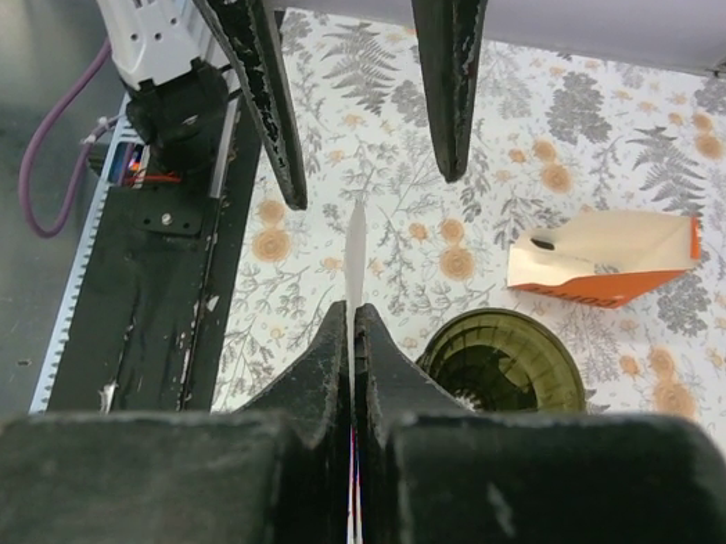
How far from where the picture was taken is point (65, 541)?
3.0 centimetres

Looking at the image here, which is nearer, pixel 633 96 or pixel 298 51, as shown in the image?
pixel 298 51

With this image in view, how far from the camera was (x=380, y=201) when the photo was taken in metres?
0.62

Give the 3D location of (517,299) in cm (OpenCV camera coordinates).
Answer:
(16.7, 3.0, 59.1)

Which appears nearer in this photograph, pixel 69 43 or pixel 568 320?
pixel 568 320

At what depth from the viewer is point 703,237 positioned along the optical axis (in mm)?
658

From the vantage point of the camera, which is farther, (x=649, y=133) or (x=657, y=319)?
(x=649, y=133)

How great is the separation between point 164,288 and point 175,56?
0.22 meters

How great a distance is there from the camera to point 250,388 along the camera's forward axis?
517 millimetres

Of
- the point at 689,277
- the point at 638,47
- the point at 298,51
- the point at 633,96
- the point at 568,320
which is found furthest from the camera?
the point at 638,47

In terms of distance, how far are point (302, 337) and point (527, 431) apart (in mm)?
517

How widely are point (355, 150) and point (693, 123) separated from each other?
0.47 meters

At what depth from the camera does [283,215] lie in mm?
593

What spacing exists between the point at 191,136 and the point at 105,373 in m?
0.23

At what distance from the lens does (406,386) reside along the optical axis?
9.0cm

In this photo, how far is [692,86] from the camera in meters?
0.76

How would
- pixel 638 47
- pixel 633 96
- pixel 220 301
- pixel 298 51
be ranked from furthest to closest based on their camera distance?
pixel 638 47 → pixel 633 96 → pixel 298 51 → pixel 220 301

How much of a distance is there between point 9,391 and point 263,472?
55.6 centimetres

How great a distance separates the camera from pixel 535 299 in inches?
23.36

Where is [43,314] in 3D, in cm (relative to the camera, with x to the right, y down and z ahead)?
(-30.4, 4.1, 51.4)

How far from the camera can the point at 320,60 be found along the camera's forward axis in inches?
27.04

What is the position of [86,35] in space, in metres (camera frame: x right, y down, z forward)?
(-0.339, -0.290, 0.648)

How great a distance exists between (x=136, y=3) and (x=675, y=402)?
63.0 cm
